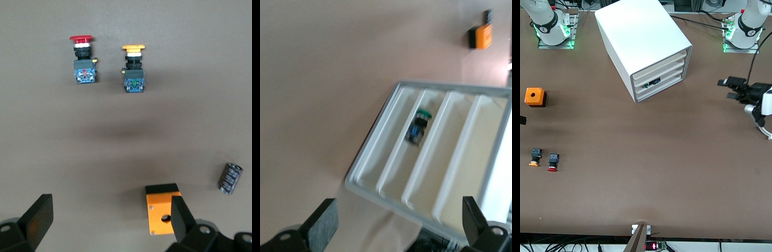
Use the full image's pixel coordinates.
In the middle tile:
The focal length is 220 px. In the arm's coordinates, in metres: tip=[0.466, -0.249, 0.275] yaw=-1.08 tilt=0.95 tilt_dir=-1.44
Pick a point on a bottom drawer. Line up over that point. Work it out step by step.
Bottom drawer: at (387, 146)
Going straight down, the gripper lands at: (260, 124)
Offset right in the image ≈ 0.207 m
Offset up in the image ≈ -0.114 m
Image right, in the arm's axes = (cos(yaw), sin(yaw)) = (cos(-1.08), sin(-1.08)) = (0.471, -0.882)
Image up, in the arm's axes = (-sin(yaw), cos(yaw)) = (0.882, 0.471)
Move = offset right × image right + offset up × image up = 0.207 × (0.471, -0.882) + (-0.114) × (0.882, 0.471) = (-0.003, -0.236) m
New position = tip + move = (0.466, -0.249) + (-0.003, -0.236) = (0.463, -0.485) m
Distance to move = √((-0.003)² + (-0.236)²) = 0.236 m
Lined up before moving (within 0.02 m)? 0.236 ≥ 0.02, so no
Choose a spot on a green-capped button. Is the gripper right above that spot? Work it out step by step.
Green-capped button: at (417, 126)
Going straight down, the gripper lands at: (260, 124)
Offset right in the image ≈ 0.254 m
Offset up in the image ≈ -0.069 m
Image right, in the arm's axes = (cos(yaw), sin(yaw)) = (cos(-1.08), sin(-1.08)) = (0.471, -0.882)
Image up, in the arm's axes = (-sin(yaw), cos(yaw)) = (0.882, 0.471)
Move = offset right × image right + offset up × image up = 0.254 × (0.471, -0.882) + (-0.069) × (0.882, 0.471) = (0.059, -0.257) m
New position = tip + move = (0.466, -0.249) + (0.059, -0.257) = (0.525, -0.506) m
Distance to move = √(0.059² + (-0.257)²) = 0.264 m
Lined up (within 0.02 m)? 0.264 ≥ 0.02, so no
